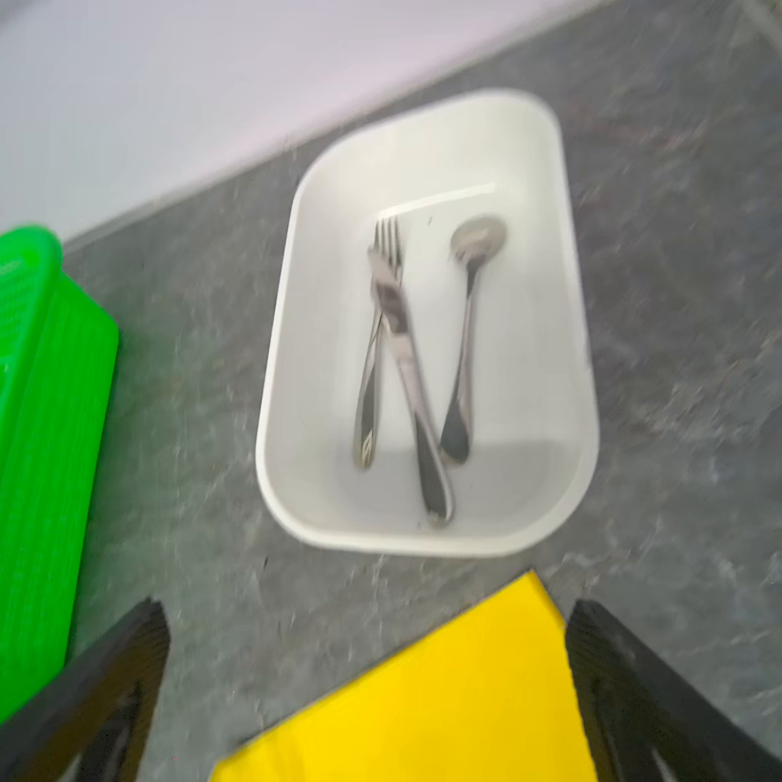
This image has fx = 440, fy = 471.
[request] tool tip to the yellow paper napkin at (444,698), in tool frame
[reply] Right by 0.040 meters, then down by 0.145 meters, then forward by 0.066 meters
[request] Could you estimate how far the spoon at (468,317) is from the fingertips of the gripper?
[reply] 0.216 meters
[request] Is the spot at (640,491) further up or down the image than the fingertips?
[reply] Up
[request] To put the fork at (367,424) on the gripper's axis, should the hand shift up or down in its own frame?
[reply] Down
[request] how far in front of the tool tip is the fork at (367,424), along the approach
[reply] 0.177 meters
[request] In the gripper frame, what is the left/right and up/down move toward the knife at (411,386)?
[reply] Right by 0.031 meters, then down by 0.043 meters
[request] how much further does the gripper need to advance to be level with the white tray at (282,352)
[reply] 0.171 meters
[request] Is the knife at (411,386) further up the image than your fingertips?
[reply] Yes
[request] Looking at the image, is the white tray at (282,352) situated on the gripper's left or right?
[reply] Left
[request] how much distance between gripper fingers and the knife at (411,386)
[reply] 0.192 meters
